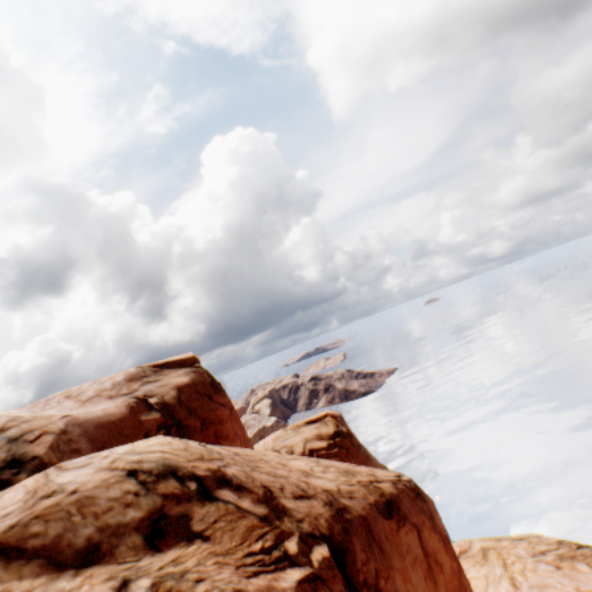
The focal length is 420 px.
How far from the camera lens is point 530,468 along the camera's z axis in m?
59.8

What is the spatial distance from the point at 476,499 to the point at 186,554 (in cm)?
5852

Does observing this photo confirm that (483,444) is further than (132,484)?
Yes

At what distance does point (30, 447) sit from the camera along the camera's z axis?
11.7 m

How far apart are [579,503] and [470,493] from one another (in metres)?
12.4

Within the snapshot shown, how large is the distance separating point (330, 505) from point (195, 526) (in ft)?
12.6

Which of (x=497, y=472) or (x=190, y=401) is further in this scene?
(x=497, y=472)

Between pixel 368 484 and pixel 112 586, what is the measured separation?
27.2 feet

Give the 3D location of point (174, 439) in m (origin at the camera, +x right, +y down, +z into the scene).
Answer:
(-3.66, 4.15, 12.61)

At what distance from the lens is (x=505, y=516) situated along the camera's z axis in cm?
5232

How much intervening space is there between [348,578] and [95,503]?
17.1ft

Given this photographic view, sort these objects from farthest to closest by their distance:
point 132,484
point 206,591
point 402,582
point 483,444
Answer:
1. point 483,444
2. point 402,582
3. point 132,484
4. point 206,591

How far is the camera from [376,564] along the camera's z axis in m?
10.6

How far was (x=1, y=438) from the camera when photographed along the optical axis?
11964 millimetres

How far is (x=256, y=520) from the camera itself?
366 inches

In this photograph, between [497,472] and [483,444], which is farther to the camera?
[483,444]

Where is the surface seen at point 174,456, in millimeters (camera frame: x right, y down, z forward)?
(-3040, 3858, 10520)

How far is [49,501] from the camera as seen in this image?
7985 mm

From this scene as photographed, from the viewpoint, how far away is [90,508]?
799 cm

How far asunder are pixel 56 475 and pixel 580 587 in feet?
59.8

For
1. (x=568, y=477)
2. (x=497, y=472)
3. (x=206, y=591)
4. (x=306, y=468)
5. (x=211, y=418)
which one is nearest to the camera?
(x=206, y=591)

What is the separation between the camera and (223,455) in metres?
12.6

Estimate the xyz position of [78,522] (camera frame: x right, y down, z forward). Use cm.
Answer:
(-395, 401, 768)
